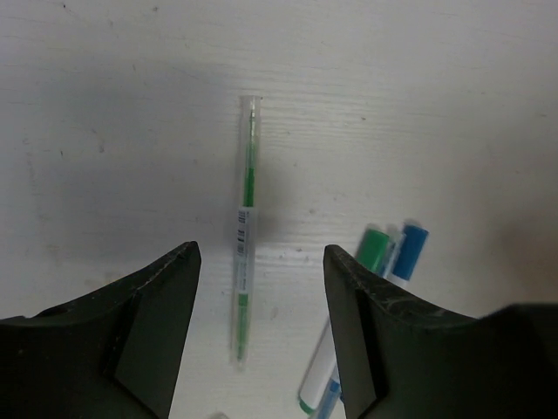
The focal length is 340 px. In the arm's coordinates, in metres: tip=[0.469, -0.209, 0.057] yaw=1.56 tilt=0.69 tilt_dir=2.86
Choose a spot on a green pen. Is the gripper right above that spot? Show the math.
Green pen: at (245, 257)
Spot straight below the gripper: (248, 228)
Error right in the image: about -0.002 m
Error up in the image: about -0.017 m
Image right, in the arm's axes = (cos(yaw), sin(yaw)) = (cos(1.56), sin(1.56)) = (0.011, 1.000)
Image up, in the arm's axes = (-sin(yaw), cos(yaw)) = (-1.000, 0.011)
Move = error right * image right + error up * image up = -0.002 * (0.011, 1.000) + (-0.017) * (-1.000, 0.011) = (0.017, -0.002) m
Goal = tip + move = (0.469, -0.209) + (0.017, -0.002) = (0.486, -0.211) m
Length of the move = sqrt(0.017^2 + (-0.002)^2) = 0.017 m
Lined up (within 0.02 m)? 0.017 < 0.02, so yes
